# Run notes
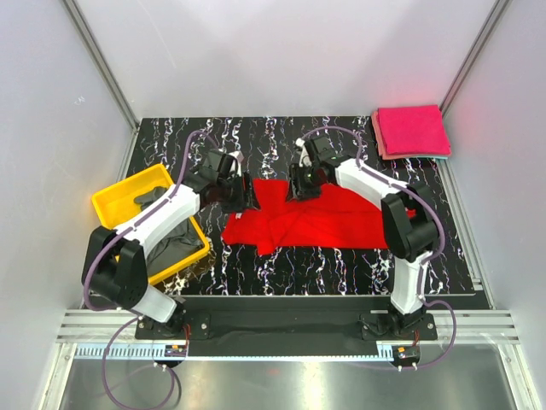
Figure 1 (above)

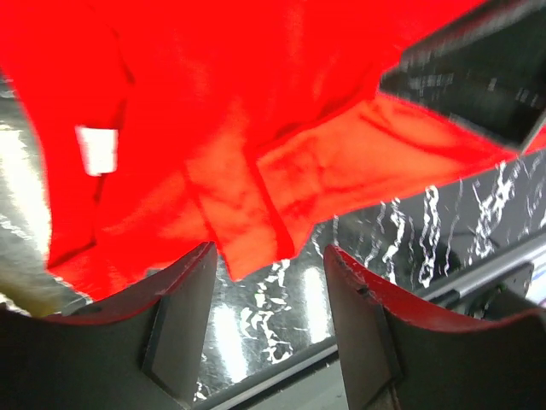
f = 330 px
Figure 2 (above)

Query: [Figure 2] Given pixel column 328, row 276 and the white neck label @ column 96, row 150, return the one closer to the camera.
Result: pixel column 328, row 276
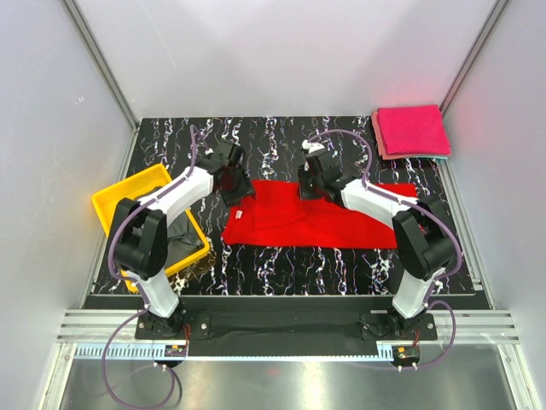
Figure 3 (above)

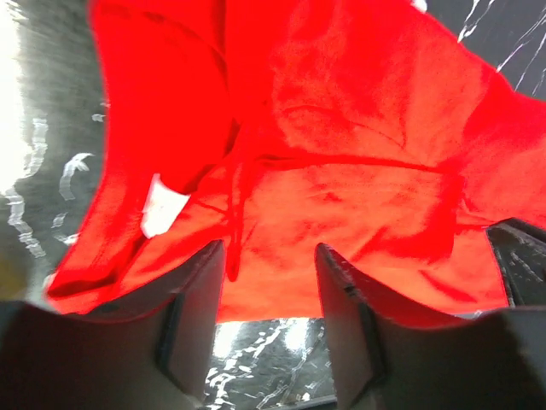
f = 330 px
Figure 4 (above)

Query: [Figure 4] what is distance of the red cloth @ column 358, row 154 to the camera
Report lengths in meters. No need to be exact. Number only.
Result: 0.21
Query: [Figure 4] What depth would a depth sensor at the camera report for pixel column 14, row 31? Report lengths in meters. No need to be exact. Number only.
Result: 0.13
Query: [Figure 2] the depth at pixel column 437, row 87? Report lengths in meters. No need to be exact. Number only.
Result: 0.17
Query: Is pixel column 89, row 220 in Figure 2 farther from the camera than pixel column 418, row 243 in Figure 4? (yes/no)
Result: No.
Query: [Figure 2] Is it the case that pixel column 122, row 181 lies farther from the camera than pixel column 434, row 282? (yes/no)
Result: No.
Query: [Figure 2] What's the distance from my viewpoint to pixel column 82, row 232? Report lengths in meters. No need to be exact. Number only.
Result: 0.21
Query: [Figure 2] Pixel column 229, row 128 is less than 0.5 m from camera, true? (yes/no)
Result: Yes.
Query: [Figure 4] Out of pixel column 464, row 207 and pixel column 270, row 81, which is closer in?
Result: pixel column 270, row 81
